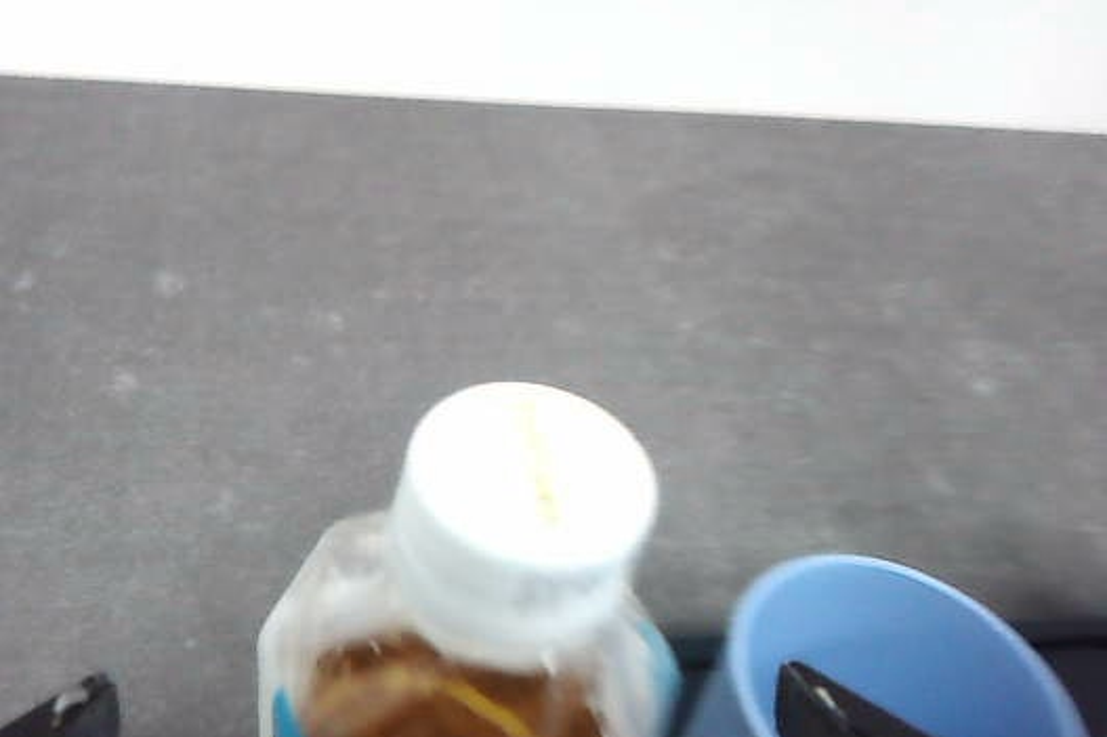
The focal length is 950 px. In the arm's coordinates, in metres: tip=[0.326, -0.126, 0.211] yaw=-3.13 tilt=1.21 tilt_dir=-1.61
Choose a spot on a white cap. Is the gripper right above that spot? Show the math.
White cap: pixel (526, 494)
Going straight down, the gripper lands at: (454, 712)
Offset right in the image ≈ 0.004 m
Offset up in the image ≈ 0.010 m
Image right, in the arm's axes = (cos(yaw), sin(yaw)) = (cos(-3.13), sin(-3.13)) = (-1.000, -0.012)
Image up, in the arm's axes = (-sin(yaw), cos(yaw)) = (0.012, -1.000)
Move = offset right × image right + offset up × image up = 0.004 × (-1.000, -0.012) + 0.010 × (0.012, -1.000) = (-0.004, -0.010) m
New position = tip + move = (0.326, -0.126) + (-0.004, -0.010) = (0.322, -0.136) m
Length of the move = √((-0.004)² + (-0.010)²) = 0.011 m
Lined up (within 0.02 m)? 0.011 < 0.02, so yes
